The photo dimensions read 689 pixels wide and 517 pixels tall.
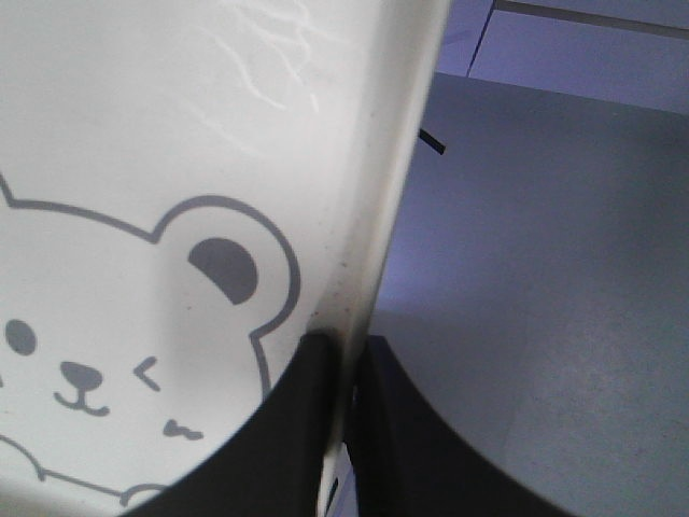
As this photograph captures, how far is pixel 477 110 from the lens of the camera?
1063 millimetres

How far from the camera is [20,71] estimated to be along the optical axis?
0.383 ft

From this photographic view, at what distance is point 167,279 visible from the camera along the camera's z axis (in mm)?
127

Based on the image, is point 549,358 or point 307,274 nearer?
point 307,274

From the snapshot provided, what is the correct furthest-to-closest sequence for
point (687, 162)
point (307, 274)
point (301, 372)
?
1. point (687, 162)
2. point (307, 274)
3. point (301, 372)

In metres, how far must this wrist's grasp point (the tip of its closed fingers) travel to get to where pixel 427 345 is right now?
1.025

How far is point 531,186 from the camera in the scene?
1.056 meters

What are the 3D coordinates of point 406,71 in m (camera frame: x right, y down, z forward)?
(0.013, -0.033, 0.107)

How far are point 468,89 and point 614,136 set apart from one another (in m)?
0.286

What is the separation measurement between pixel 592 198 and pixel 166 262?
1.056m

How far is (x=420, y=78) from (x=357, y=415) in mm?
66

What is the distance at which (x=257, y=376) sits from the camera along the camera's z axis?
13.0 centimetres

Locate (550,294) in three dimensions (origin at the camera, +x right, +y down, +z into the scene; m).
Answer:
(0.404, 0.108, 1.042)

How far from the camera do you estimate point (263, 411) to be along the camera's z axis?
0.277 feet

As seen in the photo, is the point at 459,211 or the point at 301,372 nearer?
the point at 301,372

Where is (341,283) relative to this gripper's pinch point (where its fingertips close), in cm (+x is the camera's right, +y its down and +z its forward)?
(0.0, -2.0, -0.2)

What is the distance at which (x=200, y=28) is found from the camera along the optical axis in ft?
0.352

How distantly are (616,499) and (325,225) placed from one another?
118.0 cm

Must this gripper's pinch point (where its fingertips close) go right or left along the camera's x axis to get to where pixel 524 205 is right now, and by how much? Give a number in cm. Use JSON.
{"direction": "right", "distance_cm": 34.8}

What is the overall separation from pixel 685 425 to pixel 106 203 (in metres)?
1.205

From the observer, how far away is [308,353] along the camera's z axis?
0.105 m

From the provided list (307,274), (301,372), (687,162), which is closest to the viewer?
(301,372)

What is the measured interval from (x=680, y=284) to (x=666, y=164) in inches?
8.92

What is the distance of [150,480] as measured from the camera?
14.7cm

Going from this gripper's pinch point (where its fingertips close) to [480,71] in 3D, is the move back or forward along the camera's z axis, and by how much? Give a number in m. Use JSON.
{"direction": "forward", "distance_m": 0.774}

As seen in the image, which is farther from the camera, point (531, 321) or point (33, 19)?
point (531, 321)

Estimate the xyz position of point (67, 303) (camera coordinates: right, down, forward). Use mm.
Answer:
(-68, 16, 133)
